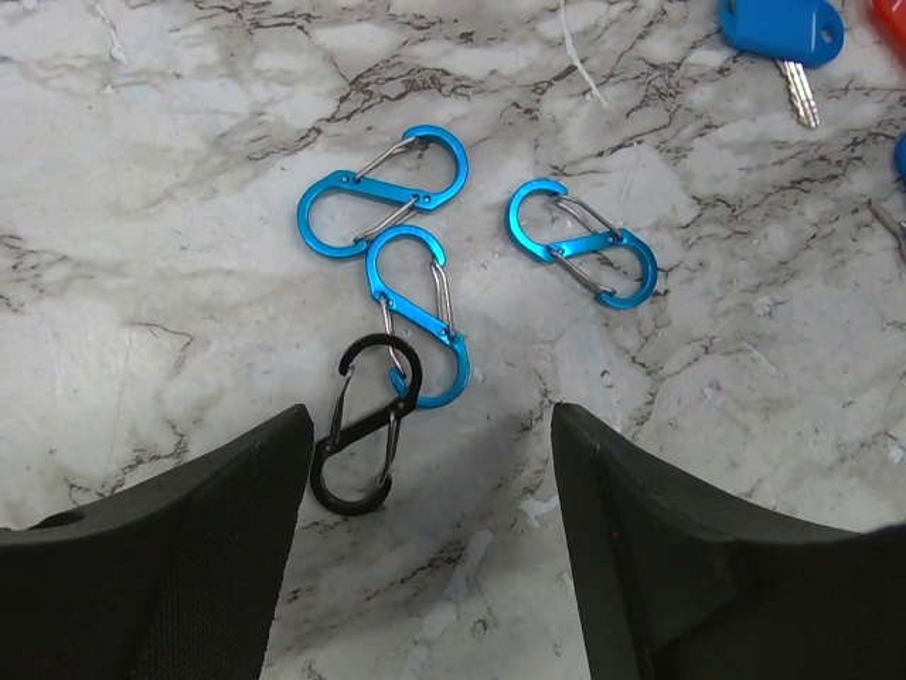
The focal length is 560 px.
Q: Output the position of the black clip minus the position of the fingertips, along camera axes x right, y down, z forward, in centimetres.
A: (-1.2, 0.1, 0.6)
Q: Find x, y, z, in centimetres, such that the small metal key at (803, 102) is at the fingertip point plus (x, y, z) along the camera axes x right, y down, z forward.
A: (12.3, -10.1, 3.5)
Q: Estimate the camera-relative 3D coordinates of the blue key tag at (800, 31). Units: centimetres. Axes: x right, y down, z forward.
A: (11.2, -10.3, 17.9)
